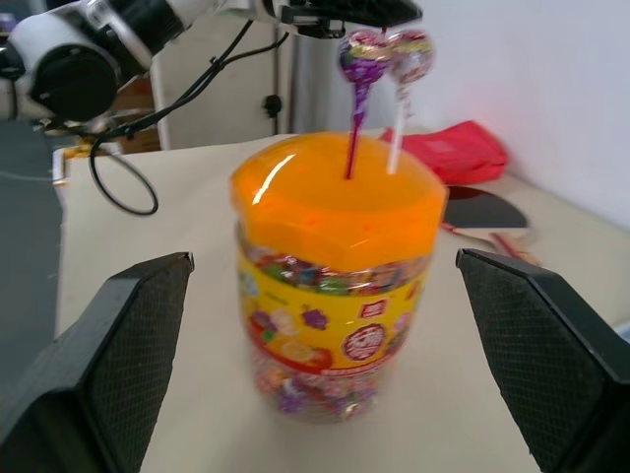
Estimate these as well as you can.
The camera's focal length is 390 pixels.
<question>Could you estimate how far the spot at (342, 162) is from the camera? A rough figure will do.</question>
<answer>239 millimetres</answer>
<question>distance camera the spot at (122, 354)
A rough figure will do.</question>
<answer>64 millimetres</answer>
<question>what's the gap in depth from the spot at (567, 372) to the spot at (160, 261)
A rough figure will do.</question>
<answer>27 millimetres</answer>
